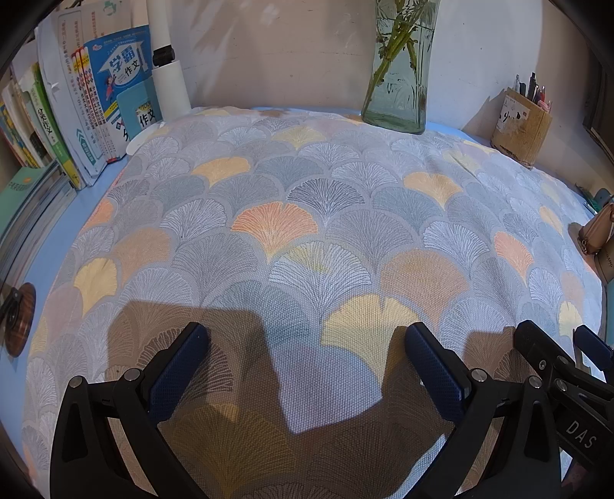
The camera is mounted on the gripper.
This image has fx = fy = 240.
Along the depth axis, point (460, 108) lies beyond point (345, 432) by 19.6 cm.
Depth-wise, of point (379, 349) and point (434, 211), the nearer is point (379, 349).
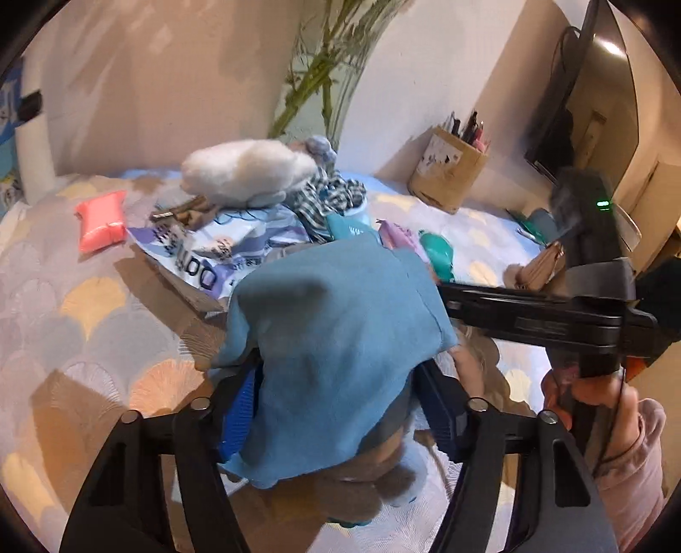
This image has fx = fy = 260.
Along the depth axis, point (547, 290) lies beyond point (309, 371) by 21.4 cm.
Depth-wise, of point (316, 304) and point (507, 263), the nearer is point (316, 304).
